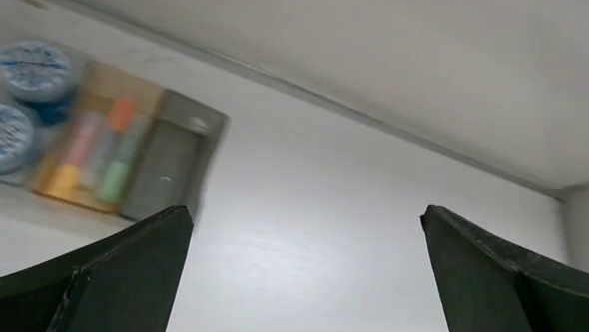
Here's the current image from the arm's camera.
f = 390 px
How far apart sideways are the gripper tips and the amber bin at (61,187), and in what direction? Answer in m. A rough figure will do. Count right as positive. -0.27
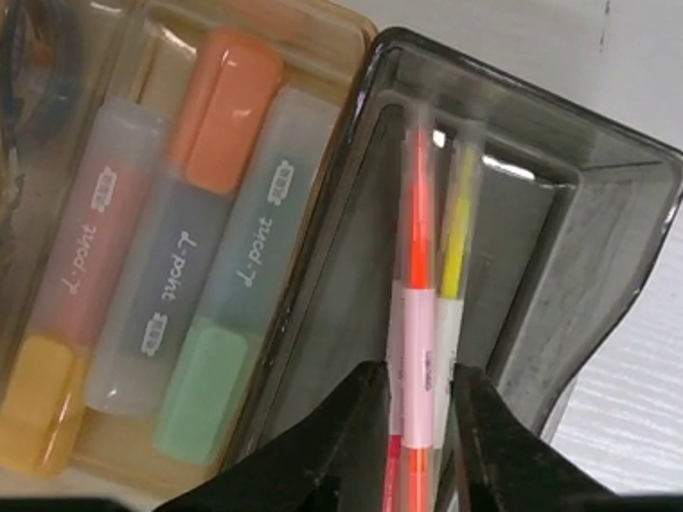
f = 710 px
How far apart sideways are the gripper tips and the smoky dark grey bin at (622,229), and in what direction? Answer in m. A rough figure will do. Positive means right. +0.05
